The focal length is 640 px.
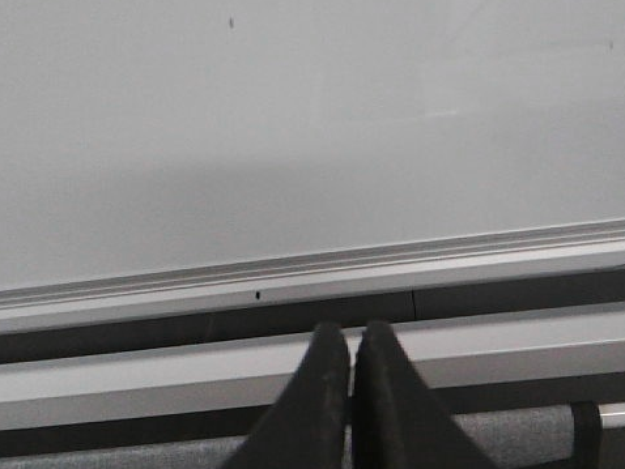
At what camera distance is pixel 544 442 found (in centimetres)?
29.1

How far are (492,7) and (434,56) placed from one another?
2.3 centimetres

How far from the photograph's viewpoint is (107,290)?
255mm

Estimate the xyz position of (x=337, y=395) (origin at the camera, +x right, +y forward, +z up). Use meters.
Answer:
(0.003, 0.088, -0.021)

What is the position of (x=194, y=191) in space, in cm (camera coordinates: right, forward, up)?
(-4.3, 23.5, 1.6)

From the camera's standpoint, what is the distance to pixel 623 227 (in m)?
0.212

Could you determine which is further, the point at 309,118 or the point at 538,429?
the point at 538,429

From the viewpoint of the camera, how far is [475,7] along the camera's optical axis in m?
0.193

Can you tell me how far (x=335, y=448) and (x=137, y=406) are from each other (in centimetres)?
22.3

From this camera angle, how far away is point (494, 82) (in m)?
0.205

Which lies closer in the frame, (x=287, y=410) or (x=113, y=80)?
(x=287, y=410)

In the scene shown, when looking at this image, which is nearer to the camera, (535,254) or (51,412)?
(535,254)

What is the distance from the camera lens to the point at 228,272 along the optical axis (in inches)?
9.96

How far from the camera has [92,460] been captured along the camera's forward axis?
0.995 ft

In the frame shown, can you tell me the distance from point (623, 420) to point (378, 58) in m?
0.197

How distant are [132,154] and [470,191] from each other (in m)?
0.120

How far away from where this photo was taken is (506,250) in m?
0.220

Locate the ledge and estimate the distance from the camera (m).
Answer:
[352,272], 0.232 m
